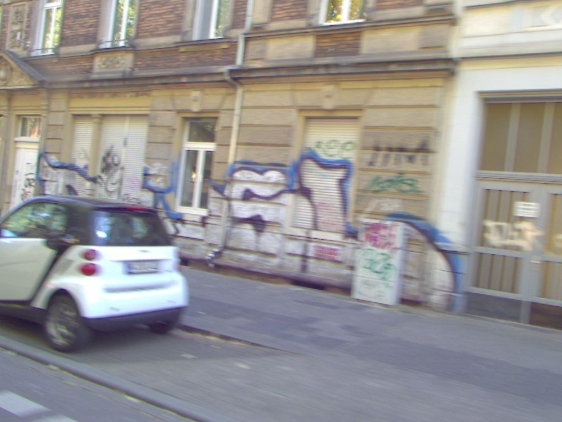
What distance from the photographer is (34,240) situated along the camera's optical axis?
240 inches

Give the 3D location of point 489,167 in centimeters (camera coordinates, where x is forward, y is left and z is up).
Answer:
(960, -366, 72)

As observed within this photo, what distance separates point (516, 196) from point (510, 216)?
35 cm

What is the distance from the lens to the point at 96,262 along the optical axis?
5589 millimetres

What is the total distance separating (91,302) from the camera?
5.49 m

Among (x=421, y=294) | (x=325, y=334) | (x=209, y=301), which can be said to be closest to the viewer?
(x=325, y=334)

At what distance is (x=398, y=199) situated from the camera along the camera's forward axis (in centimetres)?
1006

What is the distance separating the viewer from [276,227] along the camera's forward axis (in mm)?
11541

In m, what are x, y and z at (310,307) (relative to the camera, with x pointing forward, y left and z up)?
(8.90, -0.49, -1.53)

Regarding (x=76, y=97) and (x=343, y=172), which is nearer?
(x=343, y=172)

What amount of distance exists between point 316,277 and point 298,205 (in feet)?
5.36

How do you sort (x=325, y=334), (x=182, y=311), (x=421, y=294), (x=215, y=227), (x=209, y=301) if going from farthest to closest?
(x=215, y=227) → (x=421, y=294) → (x=209, y=301) → (x=325, y=334) → (x=182, y=311)

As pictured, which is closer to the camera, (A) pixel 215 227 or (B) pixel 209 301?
(B) pixel 209 301

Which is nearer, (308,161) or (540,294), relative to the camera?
(540,294)

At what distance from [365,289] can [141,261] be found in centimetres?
491

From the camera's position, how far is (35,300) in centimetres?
597

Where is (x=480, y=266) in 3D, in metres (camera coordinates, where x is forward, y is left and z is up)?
(9.54, -3.52, -0.94)

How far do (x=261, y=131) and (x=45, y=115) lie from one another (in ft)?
25.9

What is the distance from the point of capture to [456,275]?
30.8ft

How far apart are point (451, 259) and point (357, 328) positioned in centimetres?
269

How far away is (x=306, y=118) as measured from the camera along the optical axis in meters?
11.6

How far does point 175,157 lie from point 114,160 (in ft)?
7.80

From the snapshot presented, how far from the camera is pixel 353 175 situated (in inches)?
427
